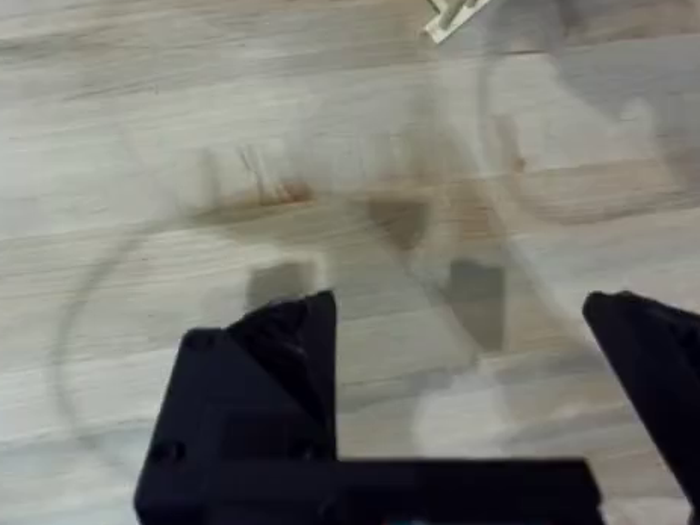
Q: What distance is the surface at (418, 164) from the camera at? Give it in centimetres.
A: 41.3 cm
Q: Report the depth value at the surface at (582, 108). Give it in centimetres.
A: 42.9 cm
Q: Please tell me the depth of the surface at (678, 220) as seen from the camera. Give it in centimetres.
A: 44.1 cm
